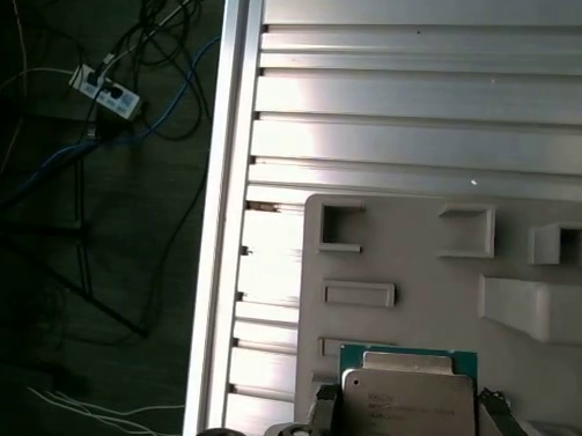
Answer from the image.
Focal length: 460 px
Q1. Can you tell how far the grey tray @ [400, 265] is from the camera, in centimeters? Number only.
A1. 36.7

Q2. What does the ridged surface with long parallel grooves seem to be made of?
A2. It seems to be made of metal, probably aluminium.

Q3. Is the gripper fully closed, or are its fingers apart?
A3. Its fingers are apart, with one on each side of an object.

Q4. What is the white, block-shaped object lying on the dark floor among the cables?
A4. A power strip

